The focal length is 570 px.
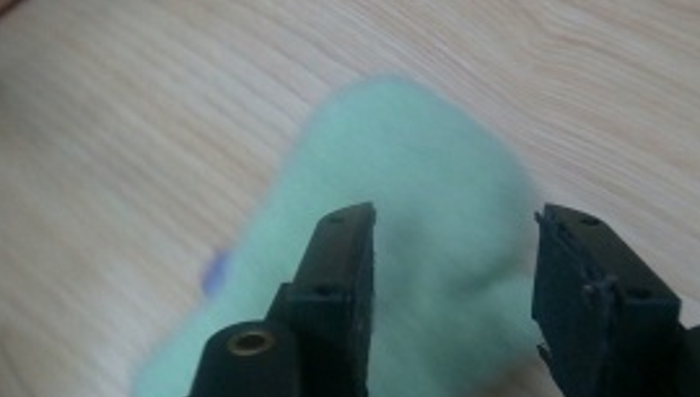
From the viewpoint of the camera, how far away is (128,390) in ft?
0.50

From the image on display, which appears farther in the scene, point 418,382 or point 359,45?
point 359,45

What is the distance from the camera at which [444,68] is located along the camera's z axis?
186 millimetres

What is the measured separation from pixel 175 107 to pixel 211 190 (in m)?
0.04

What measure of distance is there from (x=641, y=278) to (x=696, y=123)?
12.8cm

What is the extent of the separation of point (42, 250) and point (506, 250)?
0.445ft

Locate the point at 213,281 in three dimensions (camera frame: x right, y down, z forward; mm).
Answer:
(-38, 24, 162)

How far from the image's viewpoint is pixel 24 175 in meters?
0.19

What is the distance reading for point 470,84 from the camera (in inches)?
7.16

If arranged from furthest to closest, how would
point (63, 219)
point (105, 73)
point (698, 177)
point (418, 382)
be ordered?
1. point (105, 73)
2. point (63, 219)
3. point (698, 177)
4. point (418, 382)

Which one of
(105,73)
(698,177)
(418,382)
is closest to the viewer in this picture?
(418,382)

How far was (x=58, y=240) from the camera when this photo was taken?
175 millimetres

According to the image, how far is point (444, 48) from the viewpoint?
19.0 centimetres

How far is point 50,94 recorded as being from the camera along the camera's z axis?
0.20 meters

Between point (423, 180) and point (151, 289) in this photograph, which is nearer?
point (423, 180)

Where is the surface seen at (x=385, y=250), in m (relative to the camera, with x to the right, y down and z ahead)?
(0.008, 0.012, 0.132)

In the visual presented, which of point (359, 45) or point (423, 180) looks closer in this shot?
point (423, 180)

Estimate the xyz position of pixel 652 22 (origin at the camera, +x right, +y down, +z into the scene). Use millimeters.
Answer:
(102, -60, 184)

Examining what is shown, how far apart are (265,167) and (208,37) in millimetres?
58

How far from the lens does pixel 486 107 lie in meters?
0.18

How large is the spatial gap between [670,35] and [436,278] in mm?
128

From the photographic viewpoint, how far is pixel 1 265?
0.570 feet

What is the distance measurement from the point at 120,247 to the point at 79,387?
0.132ft
